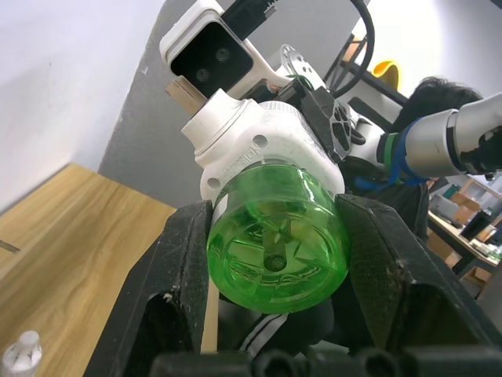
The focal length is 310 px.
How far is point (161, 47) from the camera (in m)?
0.185
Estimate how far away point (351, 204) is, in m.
0.094
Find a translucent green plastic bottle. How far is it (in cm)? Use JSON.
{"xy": [278, 243], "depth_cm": 9.5}
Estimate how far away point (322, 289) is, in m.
0.099
